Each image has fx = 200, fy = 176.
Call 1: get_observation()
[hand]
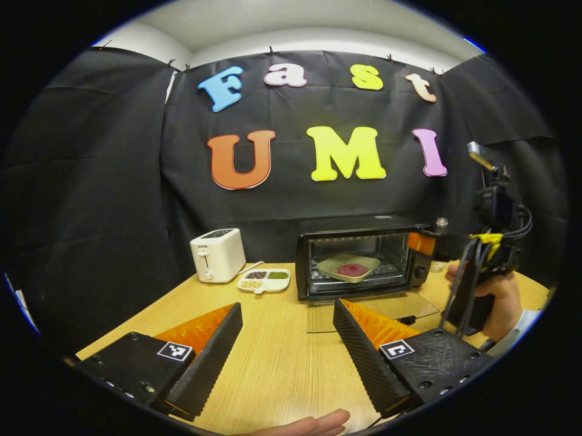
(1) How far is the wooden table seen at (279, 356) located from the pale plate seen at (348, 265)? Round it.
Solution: 0.31 m
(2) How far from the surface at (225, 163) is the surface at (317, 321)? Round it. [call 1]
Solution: 0.74 m
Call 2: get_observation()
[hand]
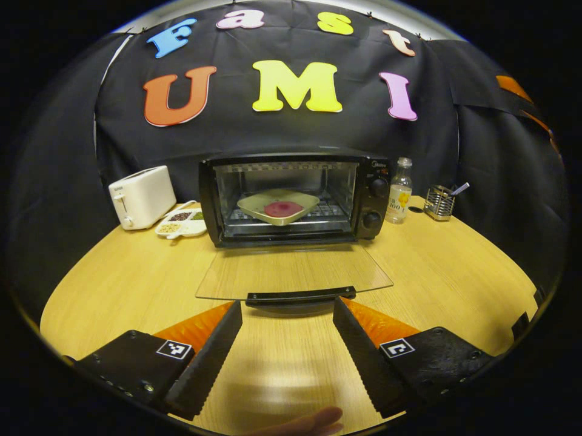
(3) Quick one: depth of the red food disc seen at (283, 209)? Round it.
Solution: 0.37 m
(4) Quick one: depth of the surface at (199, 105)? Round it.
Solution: 0.51 m
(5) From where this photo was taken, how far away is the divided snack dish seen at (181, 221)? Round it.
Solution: 0.43 m
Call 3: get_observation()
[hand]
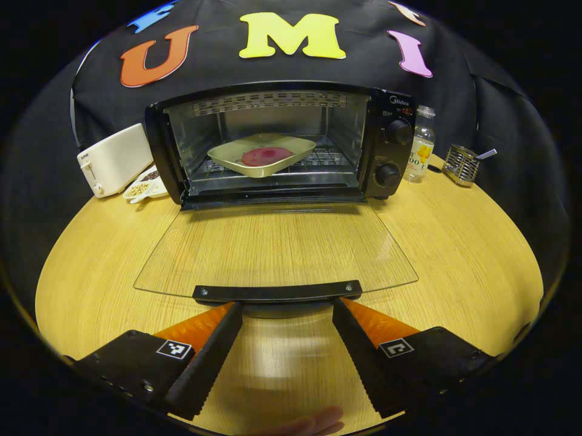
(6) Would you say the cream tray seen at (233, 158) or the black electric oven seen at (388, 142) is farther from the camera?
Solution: The cream tray
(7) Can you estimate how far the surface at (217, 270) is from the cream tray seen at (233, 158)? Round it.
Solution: 0.18 m
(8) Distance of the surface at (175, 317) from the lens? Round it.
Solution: 0.14 m
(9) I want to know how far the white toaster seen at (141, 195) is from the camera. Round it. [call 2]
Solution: 0.38 m
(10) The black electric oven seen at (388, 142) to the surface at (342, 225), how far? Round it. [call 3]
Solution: 0.13 m
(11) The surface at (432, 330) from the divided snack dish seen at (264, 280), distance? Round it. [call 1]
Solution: 0.49 m
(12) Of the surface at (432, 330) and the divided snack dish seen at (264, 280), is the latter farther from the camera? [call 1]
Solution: Yes
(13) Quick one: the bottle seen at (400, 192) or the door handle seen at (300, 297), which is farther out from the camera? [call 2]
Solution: The bottle
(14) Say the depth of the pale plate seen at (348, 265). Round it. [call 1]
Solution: 0.46 m
